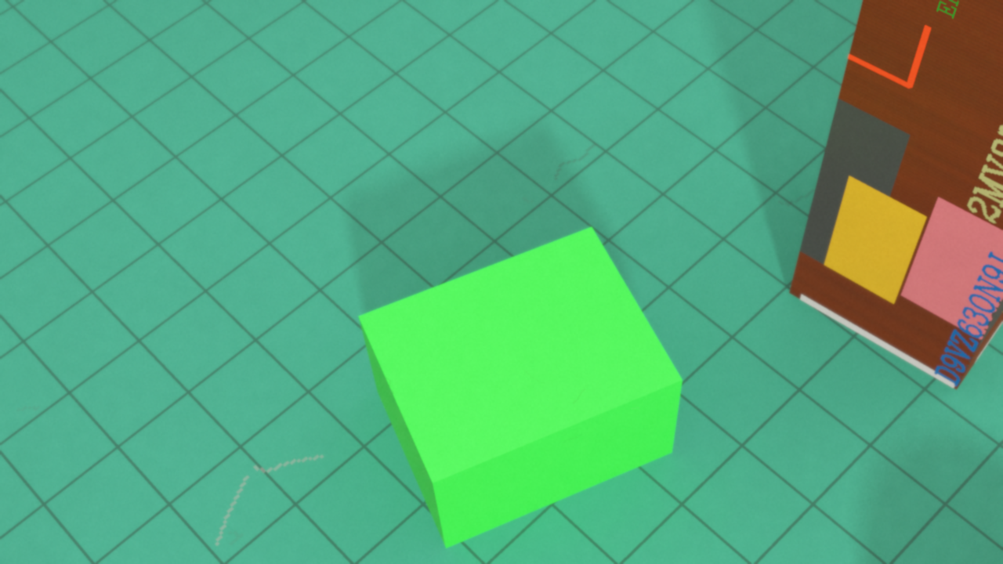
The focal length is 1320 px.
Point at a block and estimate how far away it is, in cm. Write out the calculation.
Position in the image: (522, 384)
Endpoints: (480, 269), (575, 493)
Span in the image = √((575 − 480)² + (493 − 269)²) = 243 px
Physical span ≈ 4.3 cm
Depth = focal length × physical span ÷ span in the image = 1320 × 4.3 ÷ 243 = 23.4 cm
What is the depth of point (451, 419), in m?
0.214
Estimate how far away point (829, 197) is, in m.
0.226
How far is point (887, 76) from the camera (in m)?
0.198
